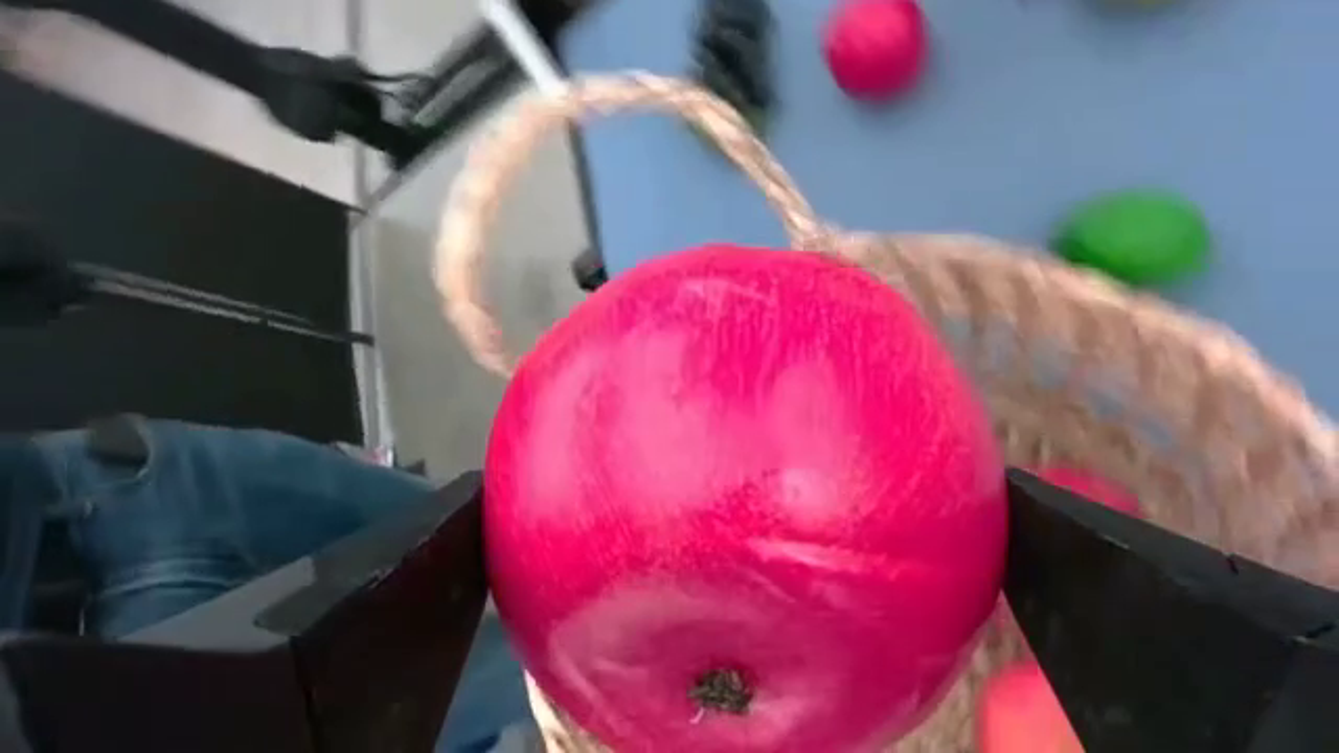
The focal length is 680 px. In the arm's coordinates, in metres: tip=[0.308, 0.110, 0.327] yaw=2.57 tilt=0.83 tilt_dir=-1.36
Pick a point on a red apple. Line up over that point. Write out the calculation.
Red apple: pixel (745, 519)
Going straight down, the gripper lands at: (737, 496)
Error right in the picture ≈ 0.019 m
Error up in the picture ≈ -0.003 m
Picture right, in the arm's axes = (cos(yaw), sin(yaw)) = (cos(2.57), sin(2.57)) = (-0.841, 0.541)
Picture up, in the arm's axes = (-sin(yaw), cos(yaw)) = (-0.541, -0.841)
Move = error right × picture right + error up × picture up = 0.019 × (-0.841, 0.541) + (-0.003) × (-0.541, -0.841) = (-0.014, 0.013) m
New position = tip + move = (0.308, 0.110) + (-0.014, 0.013) = (0.294, 0.123) m
Distance to move = √((-0.014)² + 0.013²) = 0.019 m
Already lined up (within 0.02 m)? 0.019 < 0.02, so yes
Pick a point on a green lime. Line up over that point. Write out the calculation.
Green lime: pixel (1132, 233)
Going straight down, the gripper lands at: (737, 496)
Error right in the picture ≈ 0.049 m
Error up in the picture ≈ 0.133 m
Picture right, in the arm's axes = (cos(yaw), sin(yaw)) = (cos(2.57), sin(2.57)) = (-0.841, 0.541)
Picture up, in the arm's axes = (-sin(yaw), cos(yaw)) = (-0.541, -0.841)
Move = error right × picture right + error up × picture up = 0.049 × (-0.841, 0.541) + 0.133 × (-0.541, -0.841) = (-0.113, -0.085) m
New position = tip + move = (0.308, 0.110) + (-0.113, -0.085) = (0.195, 0.025) m
Distance to move = √((-0.113)² + (-0.085)²) = 0.141 m
Already lined up (within 0.02 m)? 0.141 ≥ 0.02, so no
